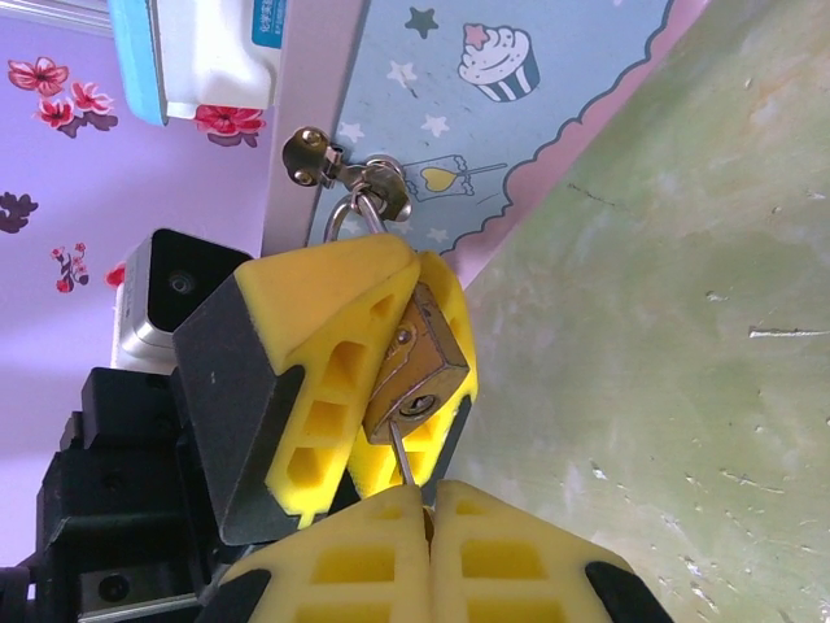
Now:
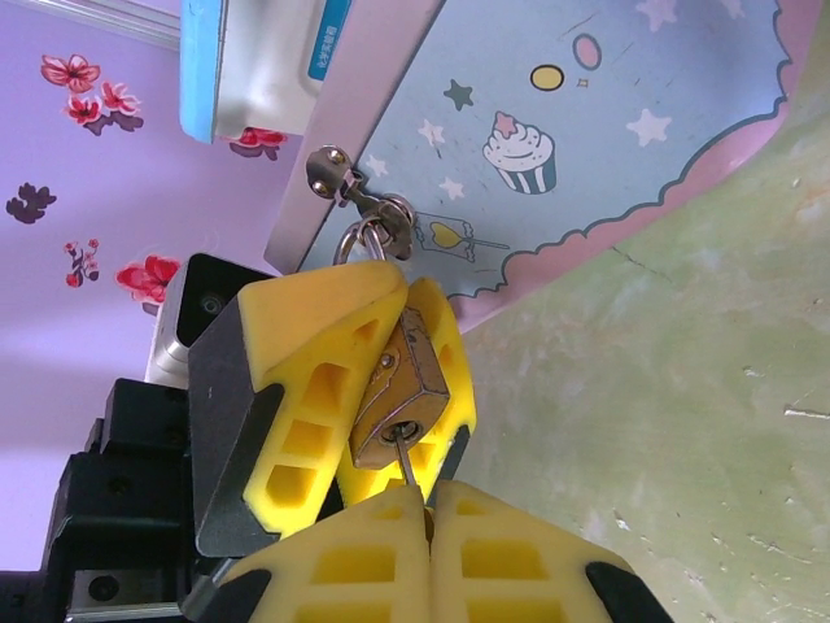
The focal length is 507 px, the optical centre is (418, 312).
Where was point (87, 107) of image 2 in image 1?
[59, 109]
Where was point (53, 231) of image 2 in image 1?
[39, 238]
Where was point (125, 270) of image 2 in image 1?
[114, 271]
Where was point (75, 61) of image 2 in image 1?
[42, 64]
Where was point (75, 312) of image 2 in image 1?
[69, 317]
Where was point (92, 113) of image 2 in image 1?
[65, 115]
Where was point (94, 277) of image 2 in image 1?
[84, 280]
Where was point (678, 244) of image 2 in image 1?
[635, 171]
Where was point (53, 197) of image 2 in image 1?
[35, 204]
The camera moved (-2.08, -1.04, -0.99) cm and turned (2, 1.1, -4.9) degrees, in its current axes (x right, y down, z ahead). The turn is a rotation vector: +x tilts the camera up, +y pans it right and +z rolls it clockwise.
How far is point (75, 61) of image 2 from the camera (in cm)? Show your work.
Same point in image 1: (42, 64)
Lens distortion: small
Without the rotation = (42, 64) rotated by (-2, -1.1, 4.9) degrees = (55, 51)
Shift in x = 55 - 75 = -20 px
Pixels from centre = 55 - 418 = -363 px
Depth = (focal length · move right - pixels from centre · move ahead) / shift = (507 · (-2.08) - (-363) · (-0.99)) / (-20) = (-1054.56 - 359.37) / (-20) = -1413.93 / (-20) = 70.7 cm
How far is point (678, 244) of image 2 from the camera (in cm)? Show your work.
Same point in image 1: (635, 171)
Lens distortion: small
Without the rotation = (635, 171) rotated by (-2, -1.1, 4.9) degrees = (632, 209)
Shift in x = 632 - 678 = -46 px
Pixels from centre = 632 - 418 = 214 px
Depth = (focal length · move right - pixels from centre · move ahead) / shift = (507 · (-2.08) - 214 · (-0.99)) / (-46) = (-1054.56 - (-211.86)) / (-46) = -842.7 / (-46) = 18.3 cm
